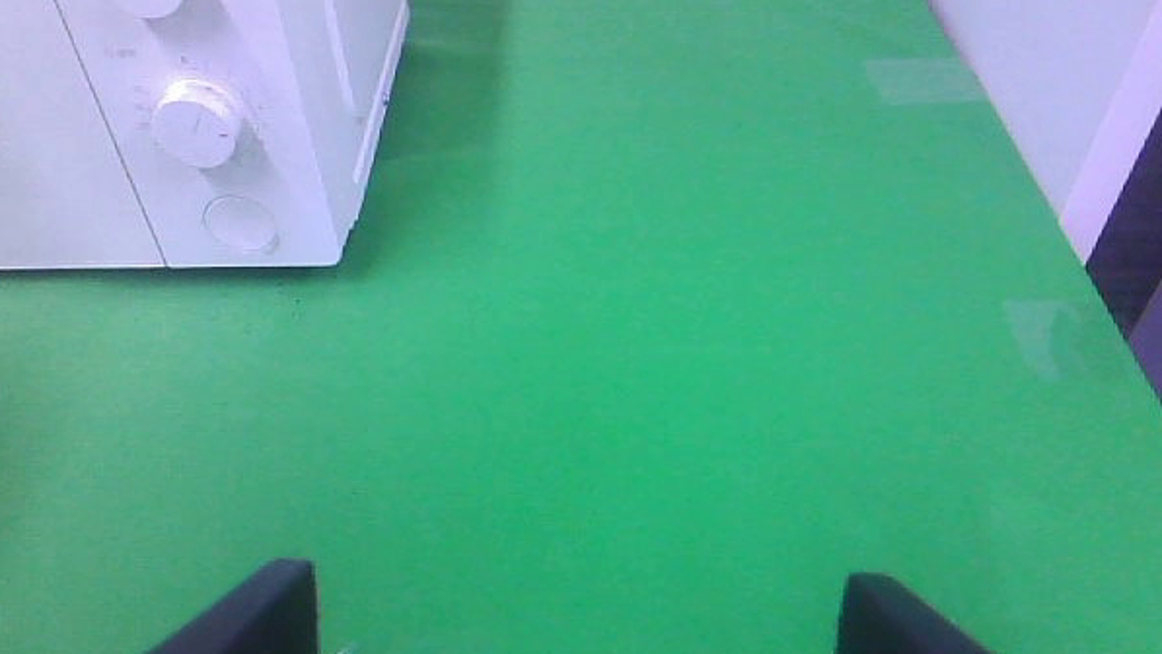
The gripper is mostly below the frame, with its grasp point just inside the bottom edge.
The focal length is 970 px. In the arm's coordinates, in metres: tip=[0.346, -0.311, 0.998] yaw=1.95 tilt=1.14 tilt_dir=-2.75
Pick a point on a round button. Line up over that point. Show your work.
Round button: at (242, 222)
Where the gripper would land: below the picture
Offset right in the picture ≈ -0.170 m
Offset up in the picture ≈ 0.343 m
Picture right, in the arm's axes = (cos(yaw), sin(yaw)) = (cos(1.95), sin(1.95)) = (-0.370, 0.929)
Picture up, in the arm's axes = (-sin(yaw), cos(yaw)) = (-0.929, -0.370)
Move = offset right × picture right + offset up × picture up = -0.170 × (-0.370, 0.929) + 0.343 × (-0.929, -0.370) = (-0.256, -0.285) m
New position = tip + move = (0.346, -0.311) + (-0.256, -0.285) = (0.090, -0.596) m
Distance to move = √((-0.256)² + (-0.285)²) = 0.383 m
Lined up already (within 0.02 m)? 0.383 ≥ 0.02, so no
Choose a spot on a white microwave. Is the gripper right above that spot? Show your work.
White microwave: at (178, 106)
Where the gripper would land: below the picture
Offset right in the picture ≈ -0.176 m
Offset up in the picture ≈ 0.328 m
Picture right, in the arm's axes = (cos(yaw), sin(yaw)) = (cos(1.95), sin(1.95)) = (-0.370, 0.929)
Picture up, in the arm's axes = (-sin(yaw), cos(yaw)) = (-0.929, -0.370)
Move = offset right × picture right + offset up × picture up = -0.176 × (-0.370, 0.929) + 0.328 × (-0.929, -0.370) = (-0.240, -0.285) m
New position = tip + move = (0.346, -0.311) + (-0.240, -0.285) = (0.106, -0.596) m
Distance to move = √((-0.240)² + (-0.285)²) = 0.373 m
Lined up (within 0.02 m)? 0.373 ≥ 0.02, so no
